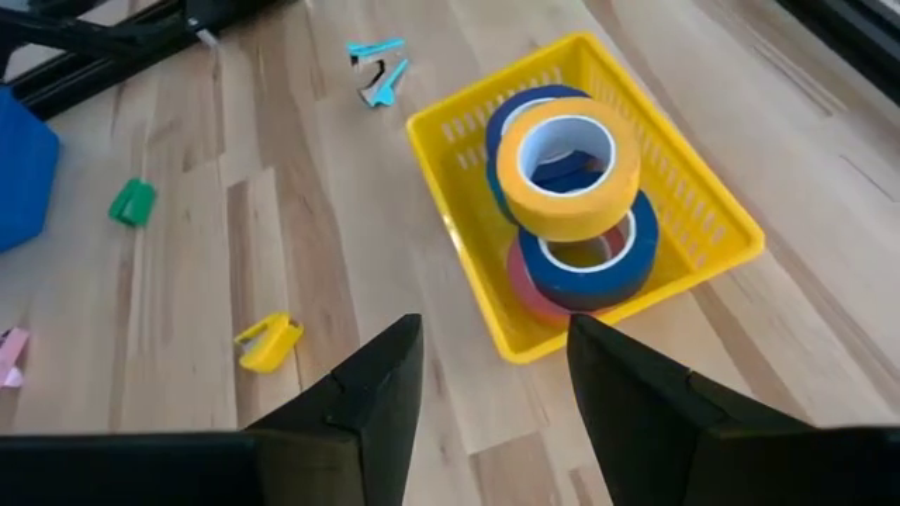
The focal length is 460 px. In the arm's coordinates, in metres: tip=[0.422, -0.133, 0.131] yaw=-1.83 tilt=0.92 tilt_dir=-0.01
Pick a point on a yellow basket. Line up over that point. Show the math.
Yellow basket: pixel (713, 238)
Going straight down, the gripper lands at: (565, 424)
Offset right in the image ≈ 0.076 m
Offset up in the image ≈ 0.067 m
Image right, in the arm's axes = (cos(yaw), sin(yaw)) = (cos(-1.83), sin(-1.83)) = (-0.256, -0.967)
Image up, in the arm's axes = (-sin(yaw), cos(yaw)) = (0.967, -0.256)
Move = offset right × image right + offset up × image up = 0.076 × (-0.256, -0.967) + 0.067 × (0.967, -0.256) = (0.045, -0.091) m
Goal = tip + move = (0.422, -0.133) + (0.045, -0.091) = (0.467, -0.224) m
Distance to move = √(0.045² + (-0.091)²) = 0.102 m
Lined up before the move (within 0.02 m)? 0.102 ≥ 0.02, so no
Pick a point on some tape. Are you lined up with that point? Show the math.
Tape: pixel (570, 124)
Going straight down, the gripper lands at: (565, 424)
Offset right in the image ≈ 0.024 m
Offset up in the image ≈ 0.113 m
Image right, in the arm's axes = (cos(yaw), sin(yaw)) = (cos(-1.83), sin(-1.83)) = (-0.256, -0.967)
Image up, in the arm's axes = (-sin(yaw), cos(yaw)) = (0.967, -0.256)
Move = offset right × image right + offset up × image up = 0.024 × (-0.256, -0.967) + 0.113 × (0.967, -0.256) = (0.103, -0.052) m
Goal = tip + move = (0.422, -0.133) + (0.103, -0.052) = (0.525, -0.185) m
Distance to move = √(0.103² + (-0.052)²) = 0.115 m
Lined up (within 0.02 m)? 0.115 ≥ 0.02, so no
